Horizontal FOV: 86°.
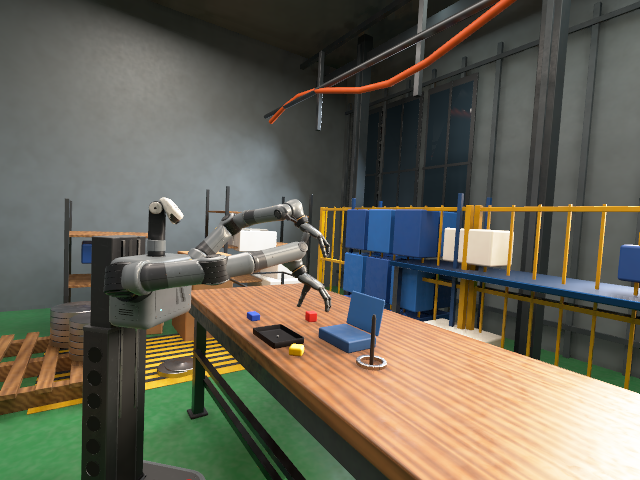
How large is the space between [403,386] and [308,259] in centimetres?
418.0

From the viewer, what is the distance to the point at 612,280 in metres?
3.635

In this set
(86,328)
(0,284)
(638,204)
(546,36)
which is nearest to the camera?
(86,328)

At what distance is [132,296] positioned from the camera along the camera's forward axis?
114.1cm

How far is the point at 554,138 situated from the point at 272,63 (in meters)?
4.981

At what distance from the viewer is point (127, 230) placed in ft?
17.358

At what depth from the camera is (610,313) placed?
2164 mm

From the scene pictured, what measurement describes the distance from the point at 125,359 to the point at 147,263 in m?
0.508

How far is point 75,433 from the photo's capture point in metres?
2.154

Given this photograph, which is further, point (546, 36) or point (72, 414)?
point (546, 36)

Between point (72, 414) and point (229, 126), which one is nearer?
point (72, 414)

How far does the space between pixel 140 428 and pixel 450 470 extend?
4.239ft

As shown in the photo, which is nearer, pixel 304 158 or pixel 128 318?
pixel 128 318

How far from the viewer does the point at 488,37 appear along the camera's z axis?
4.798 meters

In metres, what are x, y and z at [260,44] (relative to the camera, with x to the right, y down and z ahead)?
(-1.077, -3.539, 6.261)

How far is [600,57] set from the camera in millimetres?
3746

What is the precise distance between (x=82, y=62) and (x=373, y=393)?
5914 mm

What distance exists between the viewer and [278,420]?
2.406 metres

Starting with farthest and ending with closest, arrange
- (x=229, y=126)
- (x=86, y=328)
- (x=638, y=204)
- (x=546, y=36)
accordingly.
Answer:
(x=229, y=126) → (x=638, y=204) → (x=546, y=36) → (x=86, y=328)

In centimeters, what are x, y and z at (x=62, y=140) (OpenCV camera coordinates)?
(-355.4, -137.3, 477.2)

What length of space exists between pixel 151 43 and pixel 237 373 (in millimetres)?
5084

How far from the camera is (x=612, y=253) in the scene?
3.638m

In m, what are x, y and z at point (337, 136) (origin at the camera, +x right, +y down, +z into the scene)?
(0.372, -2.202, 7.358)
